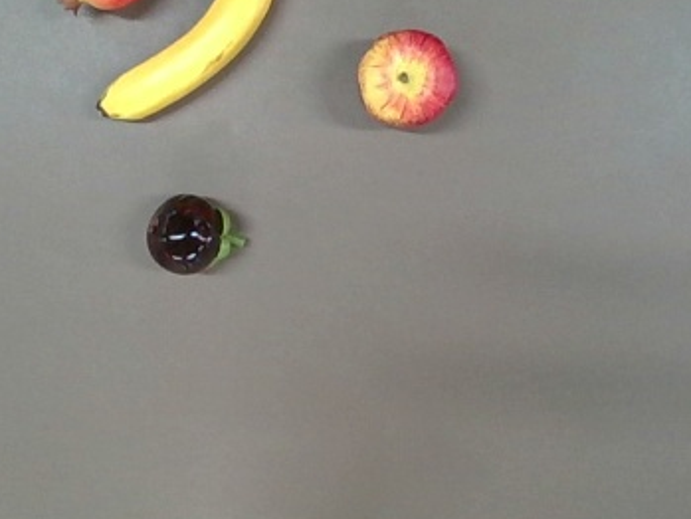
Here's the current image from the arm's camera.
Which way must the apple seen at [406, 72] move to reach the banana, left or right?
Left.
Is the apple less wide than 5 centimetres?
Nope.
